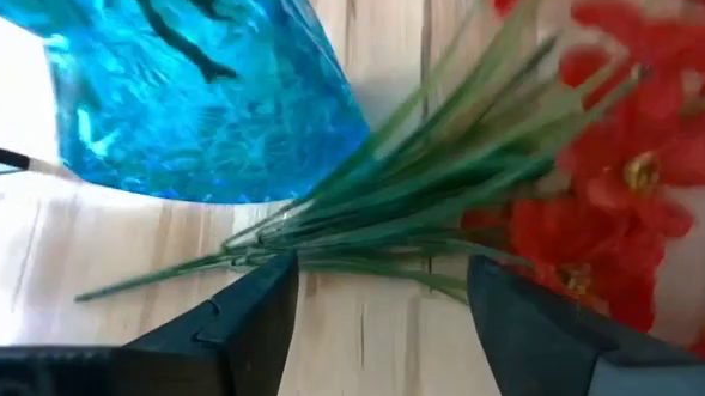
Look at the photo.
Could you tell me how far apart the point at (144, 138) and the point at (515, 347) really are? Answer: 0.097 m
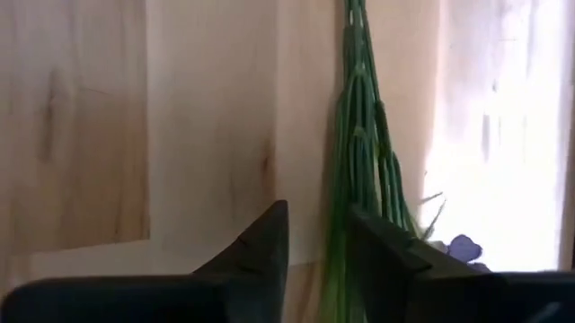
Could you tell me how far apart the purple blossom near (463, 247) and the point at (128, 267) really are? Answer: 0.174 m
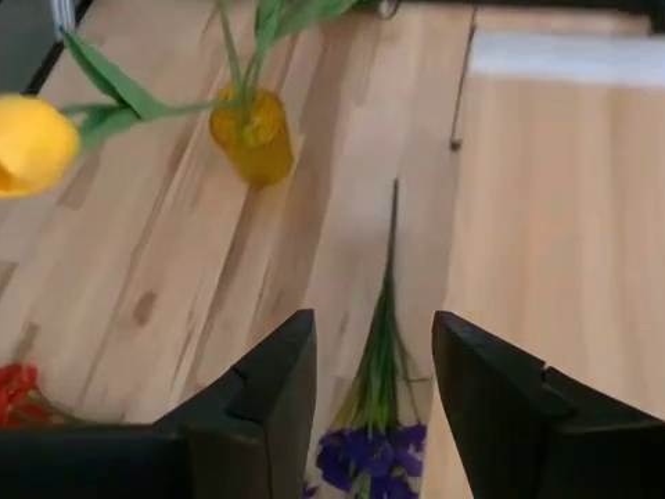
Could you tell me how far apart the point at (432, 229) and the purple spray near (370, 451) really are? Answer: 0.210 m
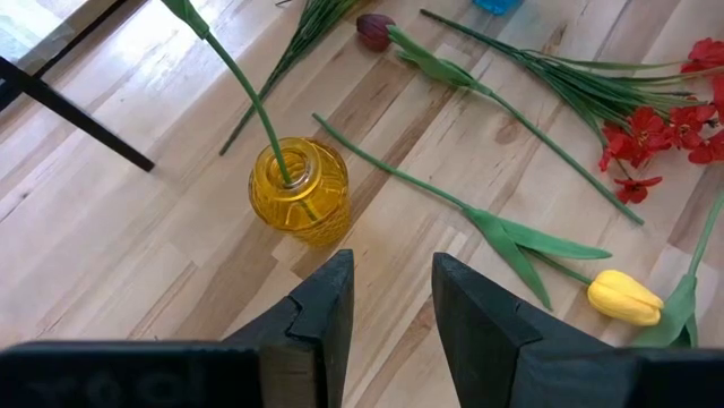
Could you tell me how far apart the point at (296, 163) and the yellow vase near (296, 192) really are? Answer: 0.021 m
